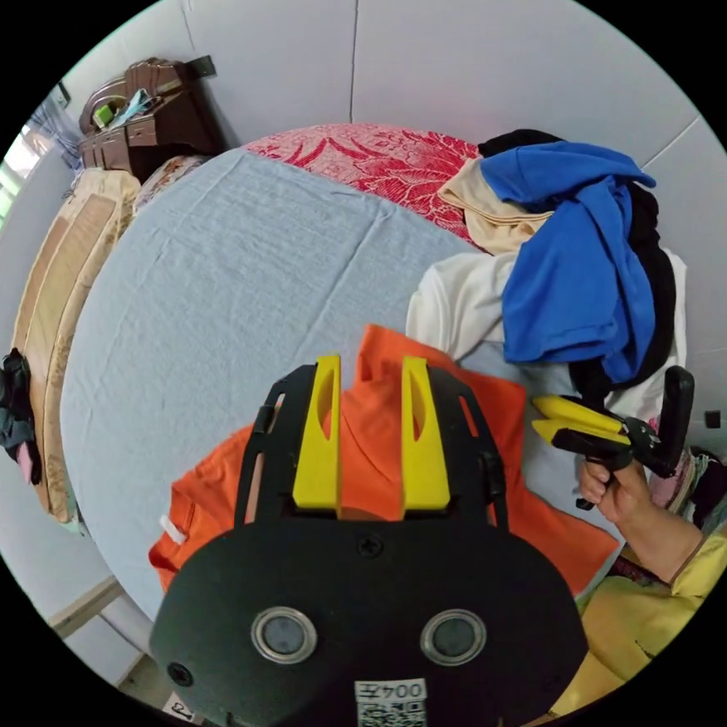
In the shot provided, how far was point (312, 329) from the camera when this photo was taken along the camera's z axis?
265 millimetres

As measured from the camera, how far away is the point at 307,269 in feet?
0.906

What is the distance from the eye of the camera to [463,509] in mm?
58

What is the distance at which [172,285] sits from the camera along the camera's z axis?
0.874 feet

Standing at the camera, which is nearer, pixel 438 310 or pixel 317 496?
pixel 317 496

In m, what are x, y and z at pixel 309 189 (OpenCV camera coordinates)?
(-0.086, -0.268, 0.299)

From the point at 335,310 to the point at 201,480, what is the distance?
270mm

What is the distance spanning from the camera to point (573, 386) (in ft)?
0.898

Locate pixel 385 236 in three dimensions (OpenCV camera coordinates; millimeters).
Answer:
(29, -170, 288)

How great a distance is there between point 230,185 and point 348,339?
0.354 metres

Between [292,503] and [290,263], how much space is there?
283 mm

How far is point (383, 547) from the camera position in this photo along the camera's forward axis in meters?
0.046

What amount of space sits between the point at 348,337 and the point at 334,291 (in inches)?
2.35

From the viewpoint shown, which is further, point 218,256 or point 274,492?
point 218,256

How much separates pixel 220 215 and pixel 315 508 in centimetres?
41.4

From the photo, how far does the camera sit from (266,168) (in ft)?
1.001

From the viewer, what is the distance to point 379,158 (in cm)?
32.8

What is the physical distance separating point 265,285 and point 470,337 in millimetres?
262

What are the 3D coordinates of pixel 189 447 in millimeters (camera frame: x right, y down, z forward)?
(-220, 105, 237)

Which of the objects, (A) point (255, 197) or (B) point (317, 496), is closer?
(B) point (317, 496)

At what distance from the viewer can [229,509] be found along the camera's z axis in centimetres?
22.5
